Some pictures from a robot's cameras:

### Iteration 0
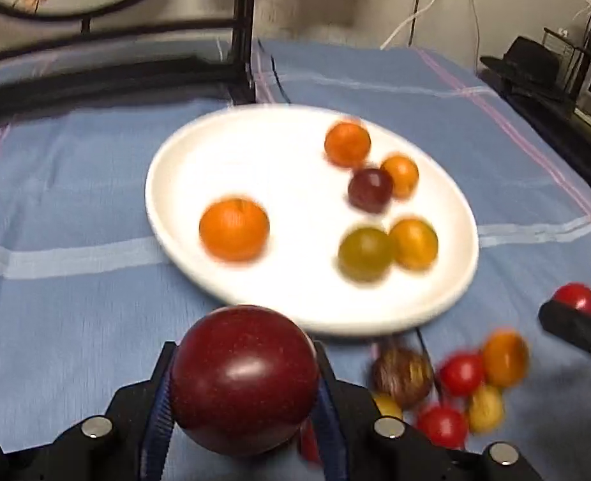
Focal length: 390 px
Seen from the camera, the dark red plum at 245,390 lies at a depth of 0.08 metres.
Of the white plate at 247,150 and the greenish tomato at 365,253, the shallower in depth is the greenish tomato.
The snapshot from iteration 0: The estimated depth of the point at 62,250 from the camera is 0.25 metres.

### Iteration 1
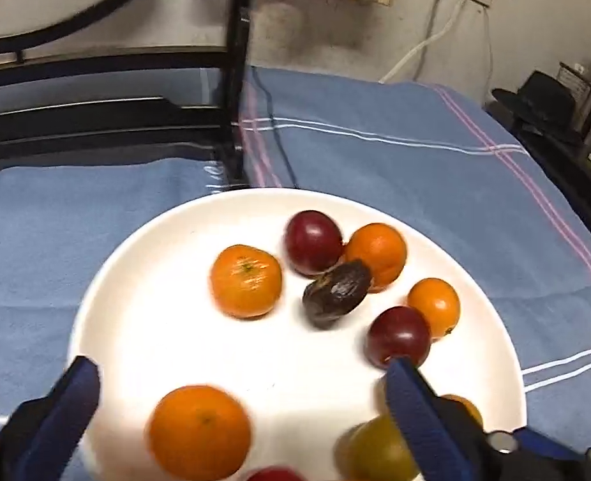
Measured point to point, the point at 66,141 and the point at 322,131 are 0.26 metres apart.
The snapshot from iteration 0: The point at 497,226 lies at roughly 0.34 metres from the camera.
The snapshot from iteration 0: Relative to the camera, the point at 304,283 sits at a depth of 0.26 metres.
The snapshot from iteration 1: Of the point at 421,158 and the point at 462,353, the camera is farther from the point at 421,158.
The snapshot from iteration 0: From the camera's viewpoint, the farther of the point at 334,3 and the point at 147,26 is the point at 334,3.
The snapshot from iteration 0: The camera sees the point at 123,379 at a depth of 0.19 metres.
